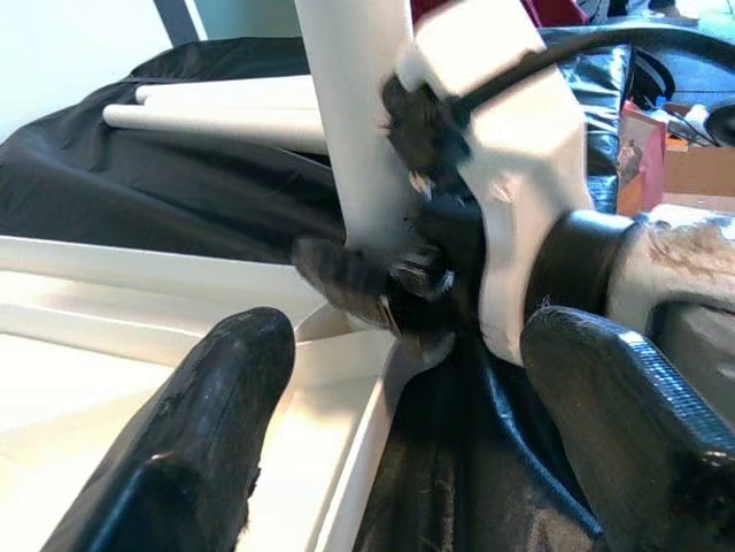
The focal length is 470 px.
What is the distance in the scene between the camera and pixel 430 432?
18.7 cm

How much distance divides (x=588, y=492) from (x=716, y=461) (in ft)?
0.083

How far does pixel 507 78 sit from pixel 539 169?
27 millimetres

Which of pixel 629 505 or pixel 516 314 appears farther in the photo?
pixel 516 314

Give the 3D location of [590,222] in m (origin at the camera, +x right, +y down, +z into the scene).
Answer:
(0.067, -0.016, 0.142)

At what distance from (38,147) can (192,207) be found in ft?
0.775

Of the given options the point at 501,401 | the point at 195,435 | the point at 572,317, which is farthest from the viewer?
the point at 501,401

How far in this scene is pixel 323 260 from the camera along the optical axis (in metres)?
0.187

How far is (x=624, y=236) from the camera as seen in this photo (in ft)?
0.439

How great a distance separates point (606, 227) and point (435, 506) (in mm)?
112

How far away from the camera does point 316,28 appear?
0.143 meters

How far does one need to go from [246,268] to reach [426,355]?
11.8 cm

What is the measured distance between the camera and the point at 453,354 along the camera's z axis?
20.7 centimetres

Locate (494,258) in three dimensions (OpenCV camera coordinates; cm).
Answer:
(3.8, -0.5, 14.5)

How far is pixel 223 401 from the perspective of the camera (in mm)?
67

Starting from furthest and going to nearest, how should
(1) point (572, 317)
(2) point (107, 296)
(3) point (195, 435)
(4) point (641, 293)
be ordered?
(2) point (107, 296), (4) point (641, 293), (1) point (572, 317), (3) point (195, 435)

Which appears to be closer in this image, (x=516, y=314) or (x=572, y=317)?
(x=572, y=317)

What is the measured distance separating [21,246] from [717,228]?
0.396 m

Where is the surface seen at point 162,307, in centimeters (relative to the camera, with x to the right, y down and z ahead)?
(-12.9, 2.0, 28.6)

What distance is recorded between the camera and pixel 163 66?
1.952 ft

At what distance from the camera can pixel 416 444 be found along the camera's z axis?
7.28 inches

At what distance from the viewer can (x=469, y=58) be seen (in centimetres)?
12.3

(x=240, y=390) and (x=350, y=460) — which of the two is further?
(x=350, y=460)
